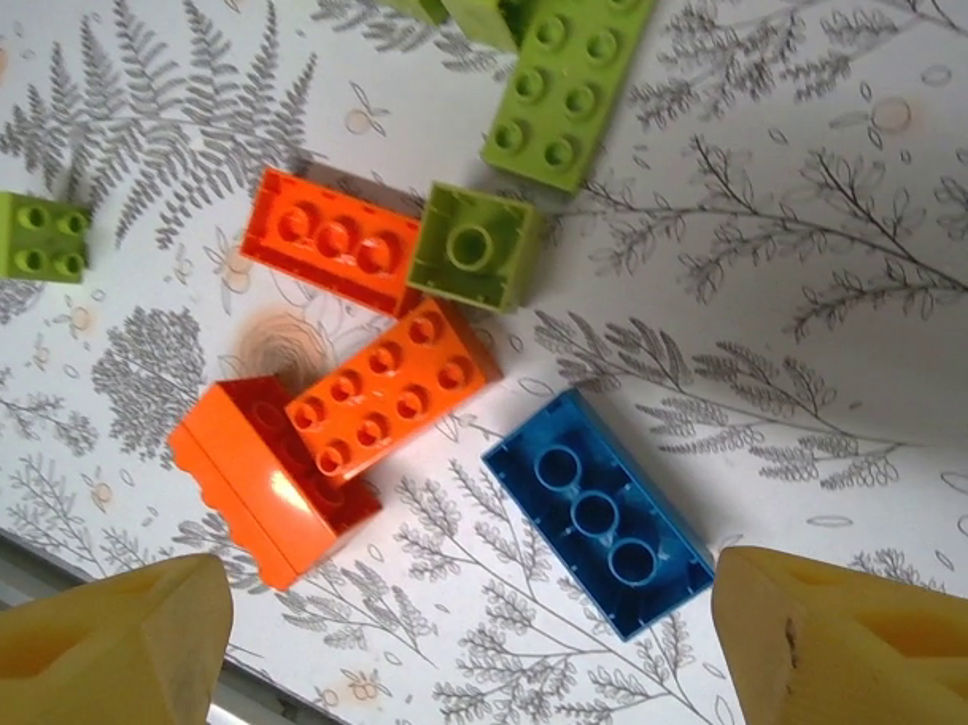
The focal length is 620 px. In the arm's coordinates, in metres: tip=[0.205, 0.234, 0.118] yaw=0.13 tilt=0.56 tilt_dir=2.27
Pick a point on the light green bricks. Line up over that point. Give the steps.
Light green bricks: at (574, 73)
Going straight down, the gripper lands at: (565, 476)
Error right in the picture ≈ 0.005 m
Error up in the picture ≈ 0.116 m
Picture right, in the arm's axes = (cos(yaw), sin(yaw)) = (cos(0.13), sin(0.13)) = (0.992, 0.130)
Picture up, in the arm's axes = (-sin(yaw), cos(yaw)) = (-0.130, 0.992)
Move = error right * picture right + error up * picture up = 0.005 * (0.992, 0.130) + 0.116 * (-0.130, 0.992) = (-0.010, 0.116) m
Target = tip + move = (0.205, 0.234) + (-0.010, 0.116) = (0.195, 0.350) m
Length of the move = sqrt((-0.010)^2 + 0.116^2) = 0.116 m
Lined up before the move (within 0.02 m)? 0.116 >= 0.02, so no
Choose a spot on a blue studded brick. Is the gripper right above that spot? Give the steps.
Blue studded brick: at (595, 511)
Going straight down, the gripper lands at: (565, 476)
Error right in the picture ≈ 0.008 m
Error up in the picture ≈ -0.010 m
Picture right, in the arm's axes = (cos(yaw), sin(yaw)) = (cos(0.13), sin(0.13)) = (0.992, 0.130)
Picture up, in the arm's axes = (-sin(yaw), cos(yaw)) = (-0.130, 0.992)
Move = error right * picture right + error up * picture up = 0.008 * (0.992, 0.130) + (-0.010) * (-0.130, 0.992) = (0.009, -0.009) m
Target = tip + move = (0.205, 0.234) + (0.009, -0.009) = (0.214, 0.225) m
Length of the move = sqrt(0.009^2 + (-0.009)^2) = 0.013 m
Lined up (within 0.02 m)? 0.013 < 0.02, so yes
